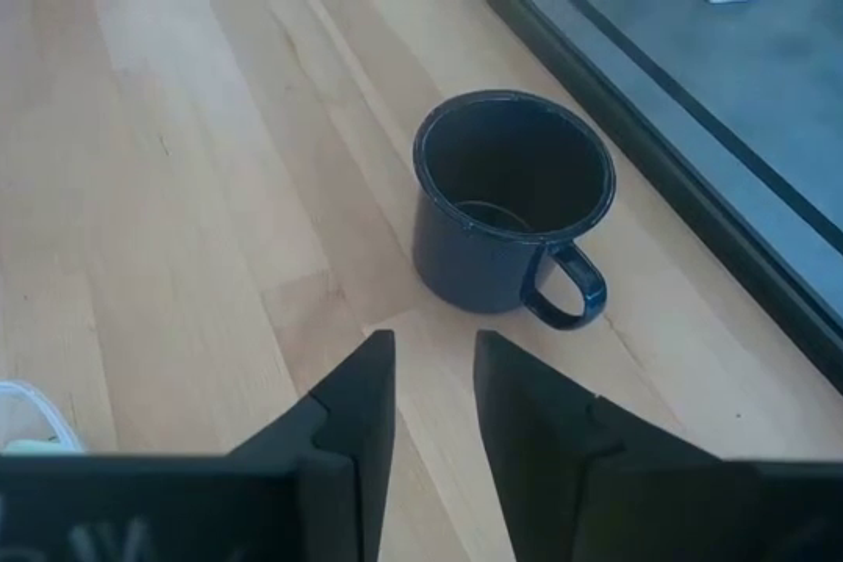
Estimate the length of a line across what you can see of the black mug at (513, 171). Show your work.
Real span ~ 12.3 cm
Edges: (502, 310), (520, 93)
Span in pixels = sqrt((520 - 502)**2 + (310 - 93)**2) = 218 px
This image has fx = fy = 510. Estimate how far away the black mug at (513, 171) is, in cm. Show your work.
Distance = focal length * real span / span in pixels = 510 * 12.3 / 218 = 28.8 cm
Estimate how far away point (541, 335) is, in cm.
30.7
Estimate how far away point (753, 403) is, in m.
0.294
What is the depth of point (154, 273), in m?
0.312
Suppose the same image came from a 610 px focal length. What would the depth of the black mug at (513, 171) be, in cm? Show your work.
Distance = focal length * real span / span in pixels = 610 * 12.3 / 218 = 34.4 cm
